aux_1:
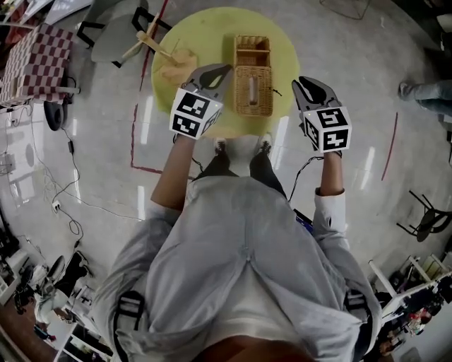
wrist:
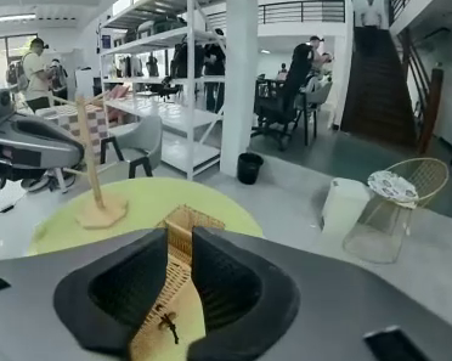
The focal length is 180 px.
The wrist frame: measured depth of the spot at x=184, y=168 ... 184 cm
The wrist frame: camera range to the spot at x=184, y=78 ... 132 cm
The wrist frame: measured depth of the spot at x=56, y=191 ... 139 cm
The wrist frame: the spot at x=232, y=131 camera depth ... 180 cm
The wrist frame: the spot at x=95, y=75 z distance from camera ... 384 cm
